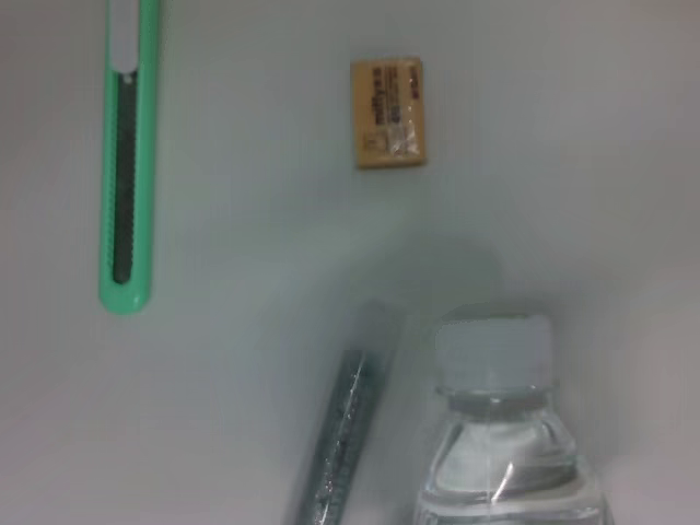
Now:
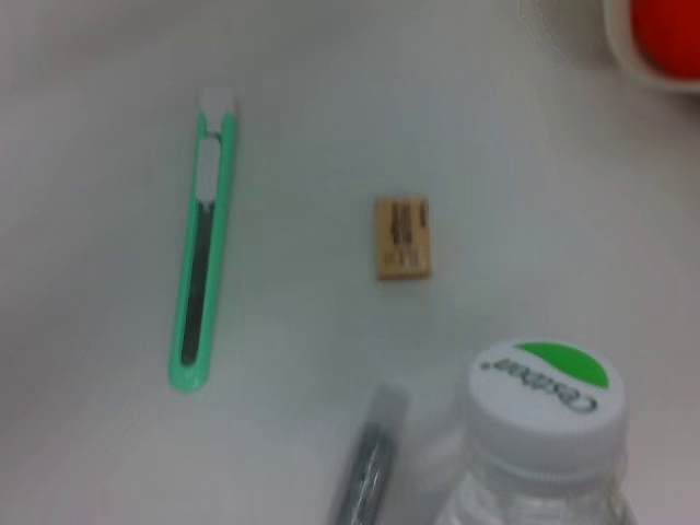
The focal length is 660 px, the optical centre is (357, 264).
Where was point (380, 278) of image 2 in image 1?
[360, 167]
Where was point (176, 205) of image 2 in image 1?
[90, 72]
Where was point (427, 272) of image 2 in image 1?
[420, 160]
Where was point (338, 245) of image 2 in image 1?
[305, 125]
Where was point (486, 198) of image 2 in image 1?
[500, 55]
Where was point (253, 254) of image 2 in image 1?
[195, 138]
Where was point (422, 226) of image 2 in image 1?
[414, 99]
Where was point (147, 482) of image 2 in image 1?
[86, 420]
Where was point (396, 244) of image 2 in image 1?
[379, 124]
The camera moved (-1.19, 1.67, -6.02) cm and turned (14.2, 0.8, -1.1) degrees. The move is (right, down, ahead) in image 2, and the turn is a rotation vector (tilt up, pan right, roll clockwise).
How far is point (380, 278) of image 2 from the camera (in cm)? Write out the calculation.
Match in image 1: (360, 167)
Lens distortion: small
Without the rotation = (360, 167) rotated by (-14.2, -0.8, 1.1) degrees = (351, 331)
Disparity in y = 331 - 278 = 53 px
Pixels from centre = 331 - 264 = 67 px
Depth = (focal length * move down - pixels from centre * move ahead) / disparity = (660 * 1.67 - 67 * (-6.02)) / 53 = (1102.2 - (-403.34)) / 53 = 1505.54 / 53 = 28.4 cm
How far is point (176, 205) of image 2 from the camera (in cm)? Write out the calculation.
Match in image 1: (90, 72)
Lens distortion: small
Without the rotation = (90, 72) rotated by (-14.2, -0.8, 1.1) degrees = (92, 235)
Disparity in x = 92 - 176 = -84 px
Pixels from centre = 92 - 357 = -265 px
Depth = (focal length * move right - pixels from centre * move ahead) / disparity = (660 * (-1.19) - (-265) * (-6.02)) / (-84) = (-785.4 - 1595.3) / (-84) = -2380.7 / (-84) = 28.3 cm
